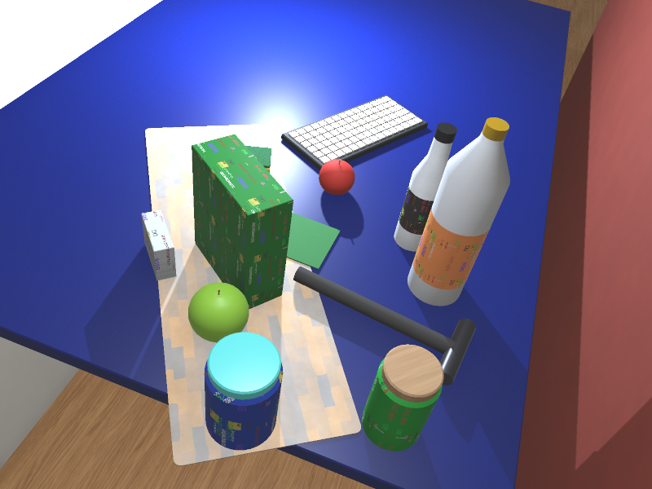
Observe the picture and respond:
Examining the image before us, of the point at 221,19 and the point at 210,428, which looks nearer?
the point at 210,428

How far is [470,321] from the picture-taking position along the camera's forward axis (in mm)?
884

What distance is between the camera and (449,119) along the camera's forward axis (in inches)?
52.33

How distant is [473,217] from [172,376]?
455 millimetres

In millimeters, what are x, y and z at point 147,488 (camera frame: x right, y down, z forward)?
(-472, 647, 1571)

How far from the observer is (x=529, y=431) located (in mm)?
1098

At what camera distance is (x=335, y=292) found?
0.89 m

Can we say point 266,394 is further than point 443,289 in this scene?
No

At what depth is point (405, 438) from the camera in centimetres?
72.5

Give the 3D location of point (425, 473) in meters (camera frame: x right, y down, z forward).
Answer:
(0.123, 0.285, 0.737)

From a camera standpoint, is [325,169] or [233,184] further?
[325,169]

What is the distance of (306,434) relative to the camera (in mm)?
751

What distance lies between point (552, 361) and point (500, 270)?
0.774ft

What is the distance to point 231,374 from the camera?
647 millimetres

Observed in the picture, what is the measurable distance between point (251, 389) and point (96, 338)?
29.4 centimetres

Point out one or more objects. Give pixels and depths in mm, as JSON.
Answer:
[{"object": "bottle", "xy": [424, 188], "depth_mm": 920}, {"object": "jar", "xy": [242, 390], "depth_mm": 635}, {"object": "box", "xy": [159, 244], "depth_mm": 858}]

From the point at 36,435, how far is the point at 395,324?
124.8 cm

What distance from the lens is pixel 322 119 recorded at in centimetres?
123.7
